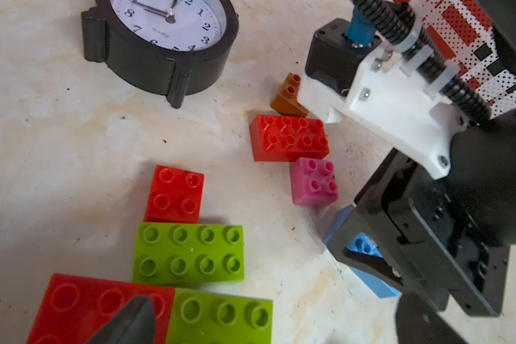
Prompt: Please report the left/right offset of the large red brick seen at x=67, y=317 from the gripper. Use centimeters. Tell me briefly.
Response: Looks like 7.8 cm left.

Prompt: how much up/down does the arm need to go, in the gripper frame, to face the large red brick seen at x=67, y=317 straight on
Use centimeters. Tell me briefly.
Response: 2.2 cm down in the wrist view.

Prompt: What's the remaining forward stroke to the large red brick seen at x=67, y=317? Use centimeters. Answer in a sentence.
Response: The large red brick seen at x=67, y=317 is 1.3 cm ahead.

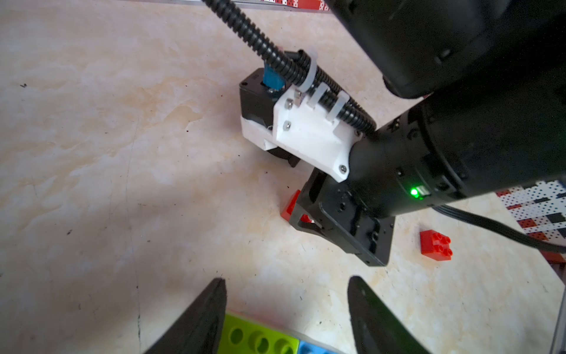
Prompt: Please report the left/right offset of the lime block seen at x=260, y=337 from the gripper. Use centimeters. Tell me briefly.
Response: Looks like 1.5 cm left.

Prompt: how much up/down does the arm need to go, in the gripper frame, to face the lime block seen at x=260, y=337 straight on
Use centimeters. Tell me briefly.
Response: 4.4 cm down in the wrist view.

